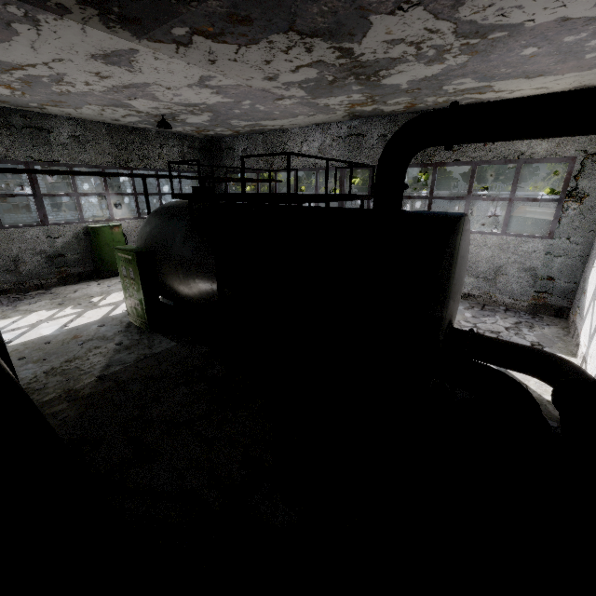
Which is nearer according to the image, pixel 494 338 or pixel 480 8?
pixel 480 8

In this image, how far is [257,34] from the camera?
225 inches

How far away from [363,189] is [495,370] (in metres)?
52.5

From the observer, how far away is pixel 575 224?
371 inches

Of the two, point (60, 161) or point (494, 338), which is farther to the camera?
point (60, 161)

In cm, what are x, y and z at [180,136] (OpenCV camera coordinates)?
(-646, -886, 1634)

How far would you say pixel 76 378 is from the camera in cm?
687

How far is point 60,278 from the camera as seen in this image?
1334cm

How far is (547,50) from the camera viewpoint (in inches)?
248

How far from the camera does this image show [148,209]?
32.4ft

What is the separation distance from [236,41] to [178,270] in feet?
17.6

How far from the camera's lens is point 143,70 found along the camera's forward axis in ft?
24.5

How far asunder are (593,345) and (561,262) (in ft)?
14.2

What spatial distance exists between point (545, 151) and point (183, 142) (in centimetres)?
1637

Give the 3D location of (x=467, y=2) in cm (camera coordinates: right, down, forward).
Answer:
(266, -465, 469)

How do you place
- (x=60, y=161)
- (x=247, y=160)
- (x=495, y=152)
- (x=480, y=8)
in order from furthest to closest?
1. (x=247, y=160)
2. (x=60, y=161)
3. (x=495, y=152)
4. (x=480, y=8)

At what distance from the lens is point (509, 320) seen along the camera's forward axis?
9812mm

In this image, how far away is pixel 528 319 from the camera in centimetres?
1010

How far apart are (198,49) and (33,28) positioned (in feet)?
9.59

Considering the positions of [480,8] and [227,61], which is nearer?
[480,8]

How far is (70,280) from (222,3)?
1342 cm

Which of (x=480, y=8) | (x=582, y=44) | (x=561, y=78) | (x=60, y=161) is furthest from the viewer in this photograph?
(x=60, y=161)

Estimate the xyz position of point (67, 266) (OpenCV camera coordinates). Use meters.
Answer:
(-10.42, -1.41, 13.47)
